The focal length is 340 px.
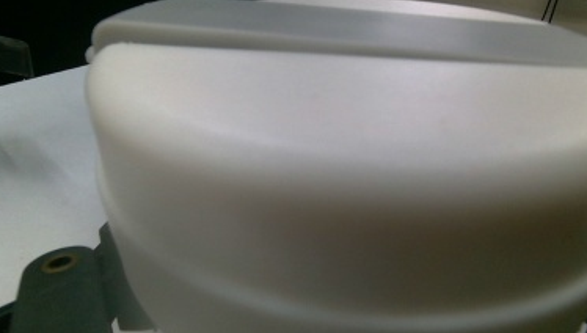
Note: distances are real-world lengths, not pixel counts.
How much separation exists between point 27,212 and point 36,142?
96mm

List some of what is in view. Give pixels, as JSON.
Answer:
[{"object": "lid", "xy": [357, 167]}]

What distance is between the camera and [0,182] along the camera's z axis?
0.25 meters

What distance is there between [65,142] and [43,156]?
22 mm

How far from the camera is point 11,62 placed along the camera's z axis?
22.7 cm

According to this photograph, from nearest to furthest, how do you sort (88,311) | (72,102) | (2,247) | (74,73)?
(88,311) → (2,247) → (72,102) → (74,73)

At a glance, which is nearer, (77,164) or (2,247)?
(2,247)

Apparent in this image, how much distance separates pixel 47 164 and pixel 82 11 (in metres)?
0.54

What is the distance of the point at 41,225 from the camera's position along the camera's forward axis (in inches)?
8.52

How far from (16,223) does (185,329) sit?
0.695 feet

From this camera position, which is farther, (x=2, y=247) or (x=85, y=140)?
(x=85, y=140)

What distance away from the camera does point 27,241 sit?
20.6 cm

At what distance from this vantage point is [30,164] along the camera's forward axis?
0.27m

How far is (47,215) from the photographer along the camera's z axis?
8.78 inches

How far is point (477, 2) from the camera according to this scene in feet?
3.98

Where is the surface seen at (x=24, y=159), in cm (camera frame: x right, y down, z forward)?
(-21.6, -0.6, 27.4)

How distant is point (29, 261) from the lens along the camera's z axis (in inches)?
7.67

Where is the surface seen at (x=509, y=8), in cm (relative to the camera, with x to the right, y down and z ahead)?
(75.5, -55.2, 116.7)
